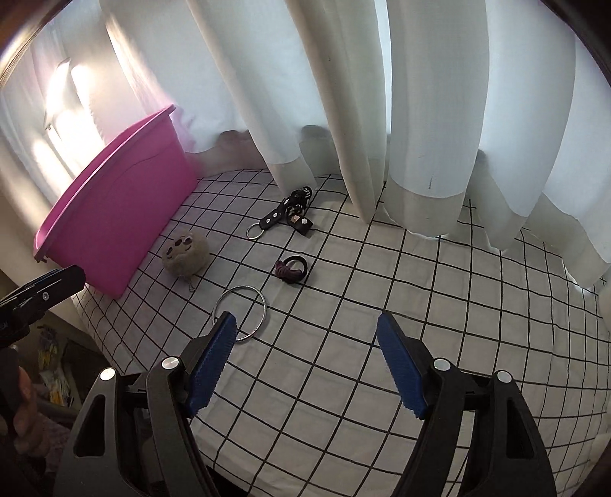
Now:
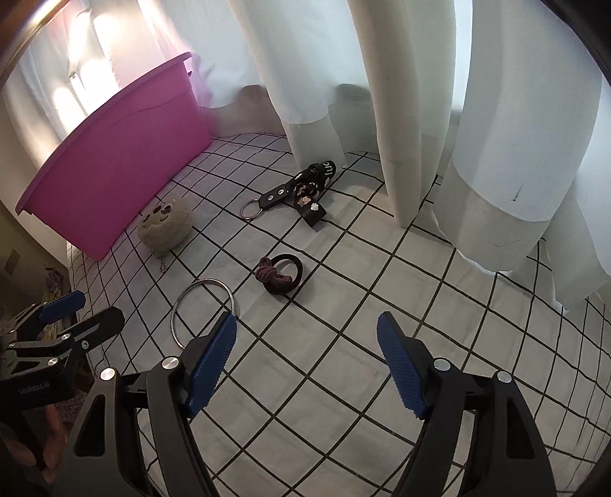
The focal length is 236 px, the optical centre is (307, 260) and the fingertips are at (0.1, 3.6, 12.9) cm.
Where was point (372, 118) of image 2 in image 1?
[331, 148]
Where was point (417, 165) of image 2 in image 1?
[369, 180]
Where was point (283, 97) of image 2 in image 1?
[269, 143]
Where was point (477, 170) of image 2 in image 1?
[405, 172]
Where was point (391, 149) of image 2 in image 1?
[351, 173]
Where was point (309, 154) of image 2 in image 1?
[290, 184]
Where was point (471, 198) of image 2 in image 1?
[405, 193]
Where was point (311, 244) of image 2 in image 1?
[307, 247]
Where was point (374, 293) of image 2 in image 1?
[358, 268]
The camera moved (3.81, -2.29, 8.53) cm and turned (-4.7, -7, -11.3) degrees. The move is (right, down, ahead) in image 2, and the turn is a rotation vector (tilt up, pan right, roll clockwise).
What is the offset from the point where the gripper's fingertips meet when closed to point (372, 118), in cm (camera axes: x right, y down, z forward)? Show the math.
In image 1: (331, 148)
Lens distortion: too large to triangulate
Depth by eye ≈ 22.5 cm
Right of the camera ≈ 7.4 cm
Down from the camera ≈ -16.2 cm
From the fingertips = (right, down, depth) - fingertips = (7.4, -16.2, 22.5) - (0.1, 3.6, 12.9) = (7.3, -19.8, 9.6) cm
Is that point where the fingertips would close? no
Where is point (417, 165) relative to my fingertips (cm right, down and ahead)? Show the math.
In image 1: (369, 180)
Lens distortion: too large to triangulate
Depth by eye ≈ 15.2 cm
Right of the camera ≈ 8.2 cm
Down from the camera ≈ -7.1 cm
From the fingertips = (right, down, depth) - fingertips = (8.2, -7.1, 15.2) - (0.1, 3.6, 12.9) = (8.1, -10.7, 2.3) cm
Is that point where the fingertips would close? no
